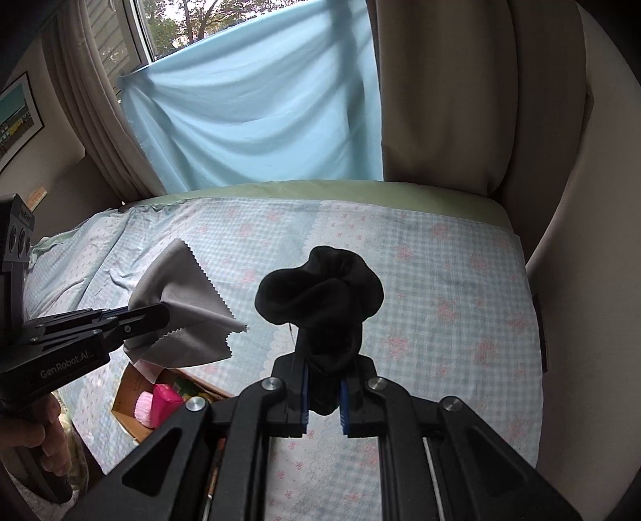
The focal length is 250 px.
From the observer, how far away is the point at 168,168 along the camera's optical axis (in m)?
1.115

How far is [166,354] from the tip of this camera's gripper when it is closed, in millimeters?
126

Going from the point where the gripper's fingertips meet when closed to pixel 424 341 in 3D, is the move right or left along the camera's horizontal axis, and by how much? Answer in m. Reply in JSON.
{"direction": "right", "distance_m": 0.182}

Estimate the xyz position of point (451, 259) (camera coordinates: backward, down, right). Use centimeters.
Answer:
(-48.5, -3.3, 28.3)

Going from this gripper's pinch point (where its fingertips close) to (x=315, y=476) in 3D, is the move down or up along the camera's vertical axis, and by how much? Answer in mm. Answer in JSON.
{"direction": "down", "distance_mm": 289}

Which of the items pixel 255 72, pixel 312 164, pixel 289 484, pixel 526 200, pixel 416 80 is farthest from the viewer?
pixel 312 164

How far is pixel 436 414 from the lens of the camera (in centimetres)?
6.4

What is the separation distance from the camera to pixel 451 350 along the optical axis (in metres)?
0.379

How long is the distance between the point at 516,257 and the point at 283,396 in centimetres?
60.0

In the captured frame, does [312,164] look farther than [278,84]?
Yes

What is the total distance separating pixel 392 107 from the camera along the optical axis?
505mm

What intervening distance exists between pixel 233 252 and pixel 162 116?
924mm

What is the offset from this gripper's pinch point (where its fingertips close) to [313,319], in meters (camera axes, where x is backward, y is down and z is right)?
(0.035, -0.019, -0.004)

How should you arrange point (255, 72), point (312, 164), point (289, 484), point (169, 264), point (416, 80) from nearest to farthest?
point (169, 264)
point (289, 484)
point (416, 80)
point (255, 72)
point (312, 164)

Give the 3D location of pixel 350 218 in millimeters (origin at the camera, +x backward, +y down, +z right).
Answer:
(-606, -140, 72)

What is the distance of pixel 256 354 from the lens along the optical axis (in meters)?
0.452

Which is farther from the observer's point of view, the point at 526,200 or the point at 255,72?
the point at 255,72

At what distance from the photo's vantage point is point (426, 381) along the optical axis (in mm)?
359

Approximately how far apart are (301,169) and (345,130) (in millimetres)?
269

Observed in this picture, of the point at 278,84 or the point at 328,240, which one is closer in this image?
the point at 328,240

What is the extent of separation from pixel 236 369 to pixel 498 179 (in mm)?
808

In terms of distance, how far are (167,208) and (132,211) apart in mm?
329

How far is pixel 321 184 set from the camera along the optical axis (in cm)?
73.6

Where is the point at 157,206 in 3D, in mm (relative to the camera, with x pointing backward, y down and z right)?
(-901, -304, -738)

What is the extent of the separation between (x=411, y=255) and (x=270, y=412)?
0.501 metres

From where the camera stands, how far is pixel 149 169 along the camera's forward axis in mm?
965

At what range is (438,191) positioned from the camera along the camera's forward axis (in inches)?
24.82
